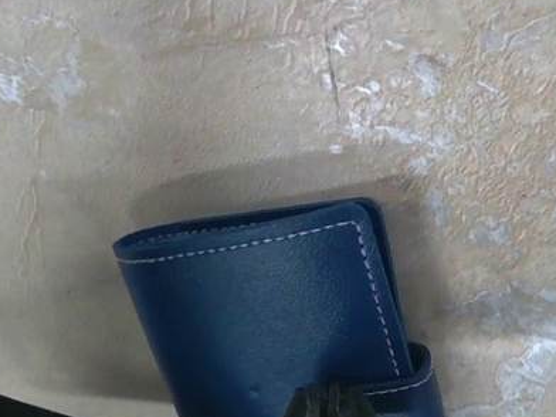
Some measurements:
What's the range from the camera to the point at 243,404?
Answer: 16.9 cm
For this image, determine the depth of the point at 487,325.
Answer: 15.2 cm
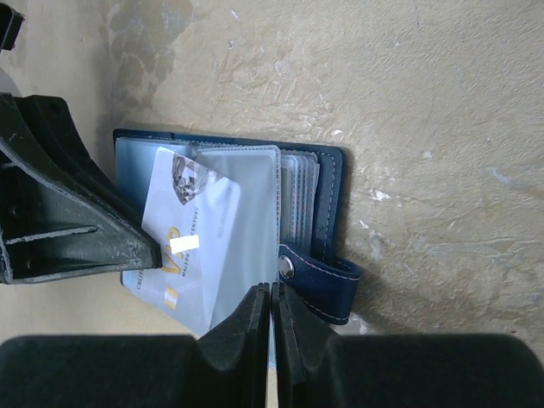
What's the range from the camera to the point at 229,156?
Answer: 16.3 cm
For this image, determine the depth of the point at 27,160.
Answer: 18.6 cm
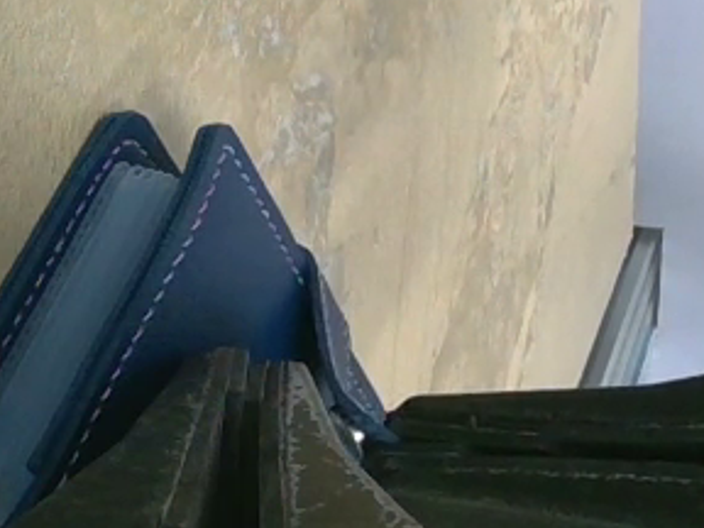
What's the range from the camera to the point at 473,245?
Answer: 33.0 cm
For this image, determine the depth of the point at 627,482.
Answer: 14.2 cm
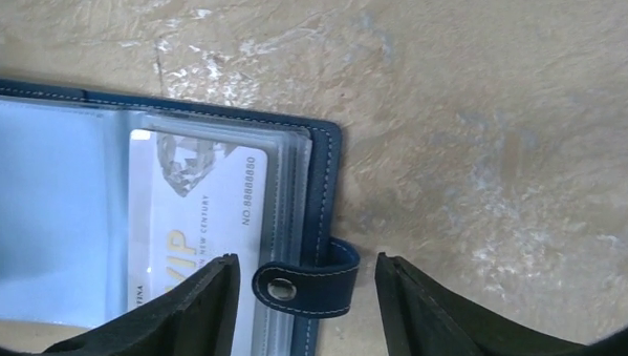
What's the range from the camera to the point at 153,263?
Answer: 17.6 cm
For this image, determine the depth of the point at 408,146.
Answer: 16.1 cm
